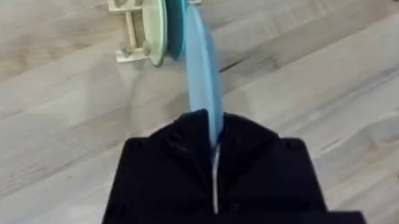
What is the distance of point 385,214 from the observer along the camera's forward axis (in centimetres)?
50.1

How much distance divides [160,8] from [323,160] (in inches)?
12.90

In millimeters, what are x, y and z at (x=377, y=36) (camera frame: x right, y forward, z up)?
(285, 502, 121)

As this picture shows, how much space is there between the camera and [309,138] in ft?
1.58

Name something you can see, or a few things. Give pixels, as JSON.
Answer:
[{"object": "pale sky-blue plate", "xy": [203, 81]}]

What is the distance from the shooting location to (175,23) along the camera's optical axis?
360 mm

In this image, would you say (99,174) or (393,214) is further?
(393,214)

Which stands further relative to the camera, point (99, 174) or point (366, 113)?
point (366, 113)

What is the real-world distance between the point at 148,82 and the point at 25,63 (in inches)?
6.28

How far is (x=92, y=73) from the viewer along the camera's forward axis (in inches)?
17.23

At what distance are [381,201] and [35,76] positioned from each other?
1.759 feet

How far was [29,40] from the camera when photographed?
42.6 cm

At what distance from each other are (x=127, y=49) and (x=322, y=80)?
0.29 meters

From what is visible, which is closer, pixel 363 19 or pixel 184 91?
pixel 184 91

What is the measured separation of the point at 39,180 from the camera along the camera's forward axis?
42.8cm

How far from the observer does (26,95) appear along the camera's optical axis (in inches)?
16.75

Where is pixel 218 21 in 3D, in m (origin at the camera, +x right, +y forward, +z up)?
(0.028, 0.463, 0.132)

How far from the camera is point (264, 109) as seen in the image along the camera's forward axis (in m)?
0.47
